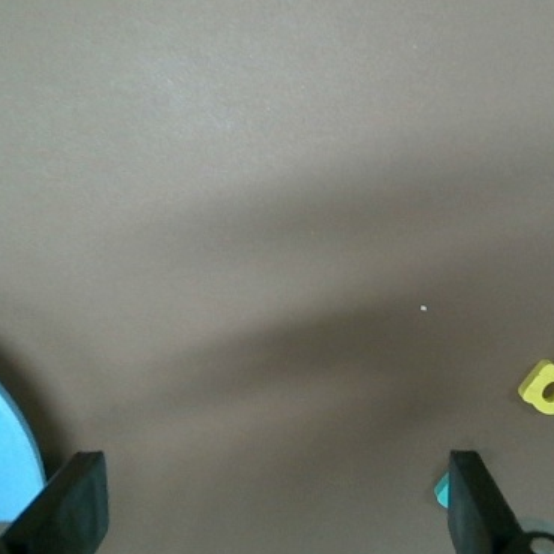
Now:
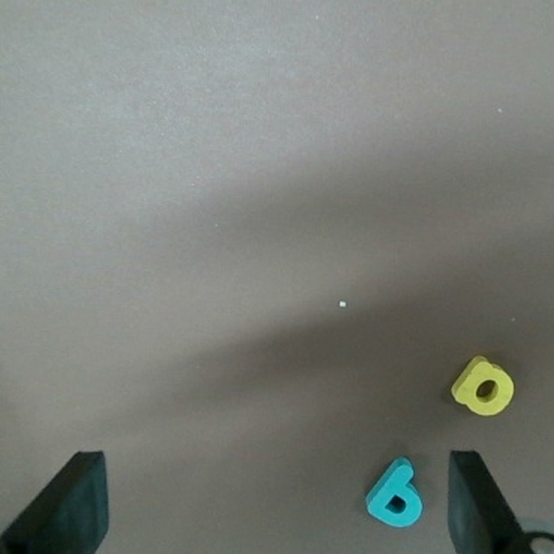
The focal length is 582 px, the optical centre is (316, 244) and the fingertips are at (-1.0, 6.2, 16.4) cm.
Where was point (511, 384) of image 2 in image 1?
out of view
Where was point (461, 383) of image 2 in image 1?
[528, 383]
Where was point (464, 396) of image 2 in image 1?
[531, 395]
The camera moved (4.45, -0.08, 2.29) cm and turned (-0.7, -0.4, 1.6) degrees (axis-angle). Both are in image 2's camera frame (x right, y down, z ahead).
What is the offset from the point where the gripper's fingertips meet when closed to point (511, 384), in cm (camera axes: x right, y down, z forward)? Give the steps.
Match in image 1: out of view, so can't triangulate
Estimated depth ≈ 27.3 cm
Right of the camera = (x - centre x) * depth / focal length = (511 - 316) * 27.3 / 582 = 9.1 cm
Down from the camera = (y - centre y) * depth / focal length = (384 - 244) * 27.3 / 582 = 6.6 cm
Offset = (right, down, depth) - fingertips = (9.1, 6.6, 27.3) - (-1.0, 6.2, 16.4) = (10.1, 0.4, 10.9) cm
Between the fingers? no
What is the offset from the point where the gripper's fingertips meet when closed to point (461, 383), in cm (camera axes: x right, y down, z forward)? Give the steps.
Match in image 1: (528, 383)
Lens distortion: small
With the camera's turn undone = (528, 383) rotated by (0.7, 0.4, -1.6) degrees = (536, 370)
Disparity in x = 536 - 461 = 75 px
Pixels from centre = 536 - 316 = 220 px
Depth = (focal length * move right - pixels from centre * move ahead) / disparity = (582 * 4.45 - 220 * 2.29) / 75 = (2589.9 - 503.8) / 75 = 2086.1 / 75 = 27.8 cm
Right of the camera = (x - centre x) * depth / focal length = (461 - 316) * 27.8 / 582 = 6.9 cm
Down from the camera = (y - centre y) * depth / focal length = (383 - 244) * 27.8 / 582 = 6.6 cm
Offset = (right, down, depth) - fingertips = (6.9, 6.6, 27.8) - (-1.0, 6.2, 16.4) = (7.9, 0.4, 11.4) cm
Between the fingers? no
